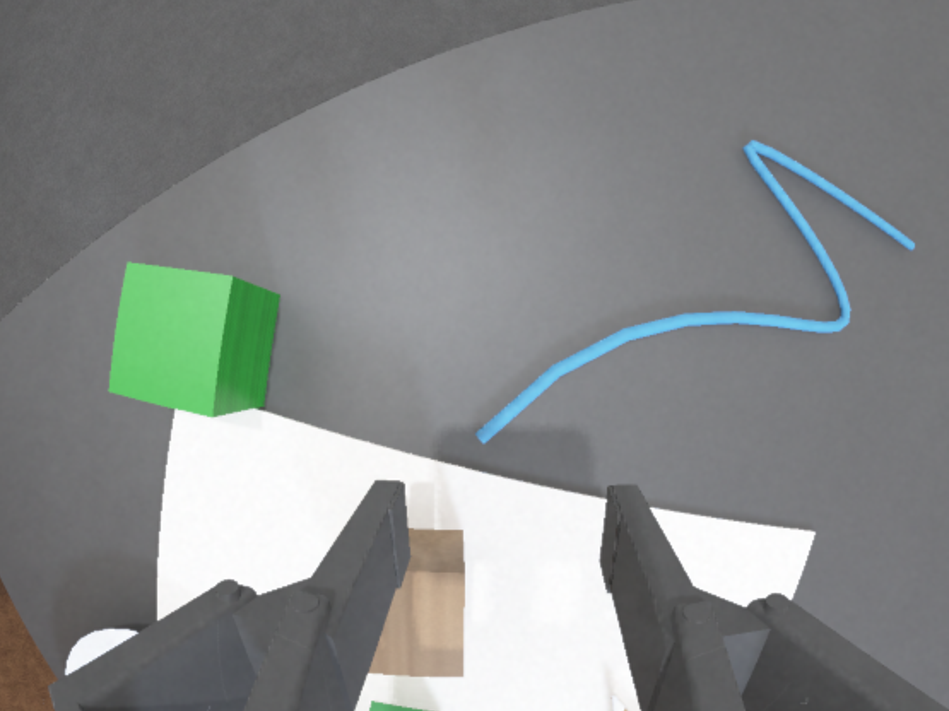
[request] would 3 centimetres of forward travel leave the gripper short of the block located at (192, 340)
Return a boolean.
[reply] false
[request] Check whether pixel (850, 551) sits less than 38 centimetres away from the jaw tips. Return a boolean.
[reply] true
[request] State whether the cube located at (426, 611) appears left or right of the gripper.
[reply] left
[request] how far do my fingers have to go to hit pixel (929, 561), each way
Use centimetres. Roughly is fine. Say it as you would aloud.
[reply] right: twenty-five centimetres; down: ten centimetres; forward: seven centimetres
